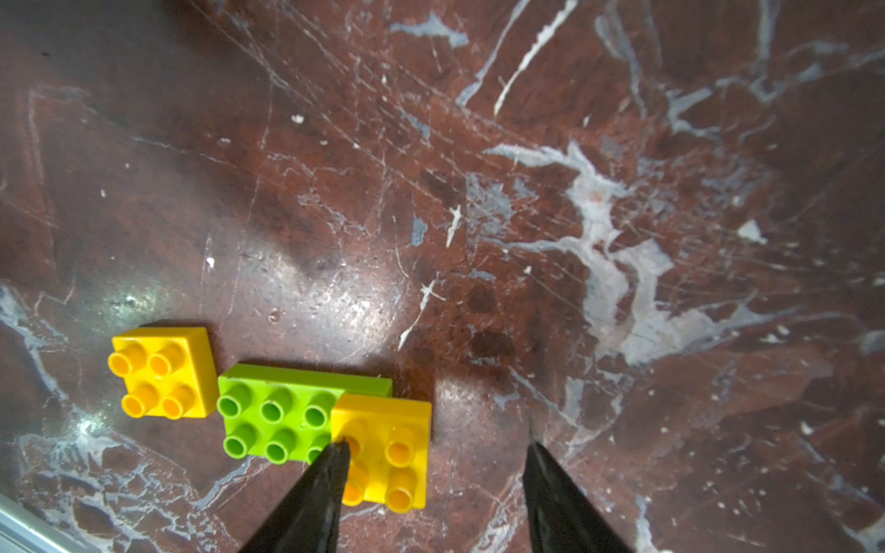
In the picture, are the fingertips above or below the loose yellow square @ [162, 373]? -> below
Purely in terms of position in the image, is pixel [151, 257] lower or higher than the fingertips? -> higher
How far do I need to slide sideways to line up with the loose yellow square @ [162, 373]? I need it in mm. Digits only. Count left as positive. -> 98
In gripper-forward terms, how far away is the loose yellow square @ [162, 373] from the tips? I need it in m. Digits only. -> 0.022
